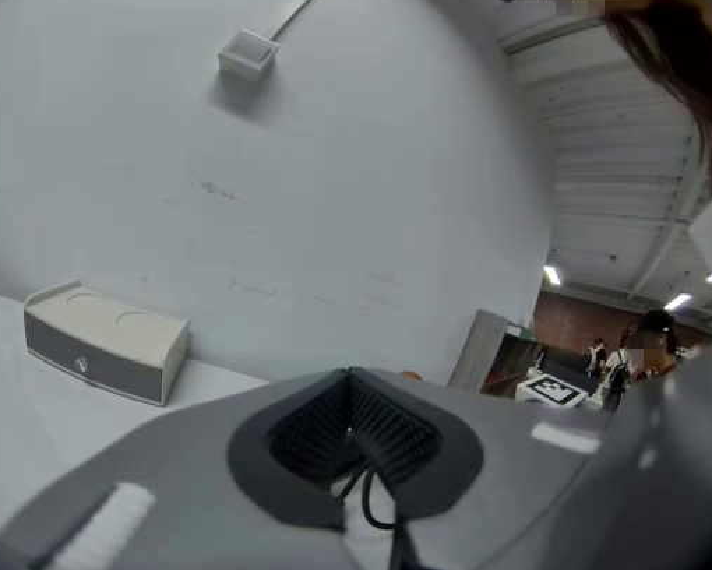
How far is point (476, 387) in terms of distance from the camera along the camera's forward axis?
0.688m

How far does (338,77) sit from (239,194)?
1.152 feet

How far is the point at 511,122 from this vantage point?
73.8cm

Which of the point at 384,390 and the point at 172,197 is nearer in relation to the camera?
the point at 384,390

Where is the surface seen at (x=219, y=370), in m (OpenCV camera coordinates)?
(-0.251, 0.166, 0.336)

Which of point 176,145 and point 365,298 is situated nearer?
point 176,145

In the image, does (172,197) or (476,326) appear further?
(476,326)

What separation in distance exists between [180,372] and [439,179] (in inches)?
29.43

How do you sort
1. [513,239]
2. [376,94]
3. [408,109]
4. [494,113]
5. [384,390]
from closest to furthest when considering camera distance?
[384,390] → [376,94] → [408,109] → [494,113] → [513,239]

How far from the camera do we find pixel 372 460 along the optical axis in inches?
3.47

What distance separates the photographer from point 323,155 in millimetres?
377

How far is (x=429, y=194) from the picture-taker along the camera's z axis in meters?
0.536

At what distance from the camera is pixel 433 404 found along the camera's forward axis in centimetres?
7.6

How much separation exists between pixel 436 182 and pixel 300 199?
393 mm

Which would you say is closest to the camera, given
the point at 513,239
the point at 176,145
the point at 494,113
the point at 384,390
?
the point at 384,390

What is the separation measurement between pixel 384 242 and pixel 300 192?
0.740 ft

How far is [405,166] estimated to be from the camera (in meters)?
0.479

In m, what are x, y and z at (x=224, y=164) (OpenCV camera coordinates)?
(-0.229, -0.211, 0.292)

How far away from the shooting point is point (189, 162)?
26.2 cm

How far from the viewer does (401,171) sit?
476 mm

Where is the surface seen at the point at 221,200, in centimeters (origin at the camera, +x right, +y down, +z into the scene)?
(-23.3, -14.6, 30.6)

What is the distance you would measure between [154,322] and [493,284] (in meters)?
1.067

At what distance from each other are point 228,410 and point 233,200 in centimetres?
36.1
